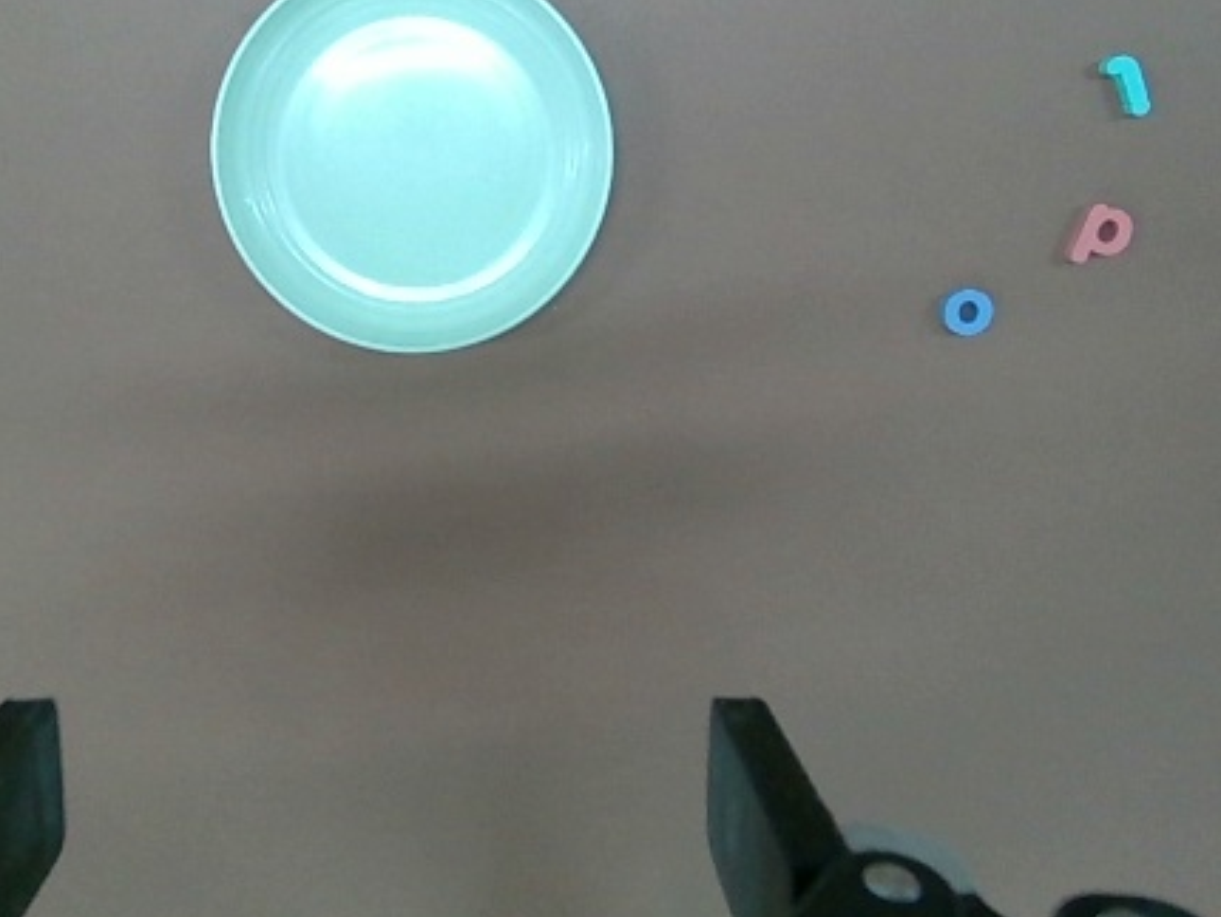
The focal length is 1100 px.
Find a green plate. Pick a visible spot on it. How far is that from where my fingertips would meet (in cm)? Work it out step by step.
Where the fingertips would meet: pixel (388, 723), depth: about 16.4 cm
Green plate: pixel (413, 126), depth: about 55.7 cm
Ahead = object depth - fingertip depth = 55.7 - 16.4 = 39.3 cm
Right of the fingertips: about -1.2 cm
Down from the fingertips: about -15.4 cm
Straight-line distance = sqrt(ahead^2 + right^2 + down^2) = sqrt(39.3^2 + (-1.2)^2 + (-15.4)^2) = 42.2 cm
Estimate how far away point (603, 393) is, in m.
0.584
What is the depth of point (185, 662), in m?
0.617
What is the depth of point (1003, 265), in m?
0.569
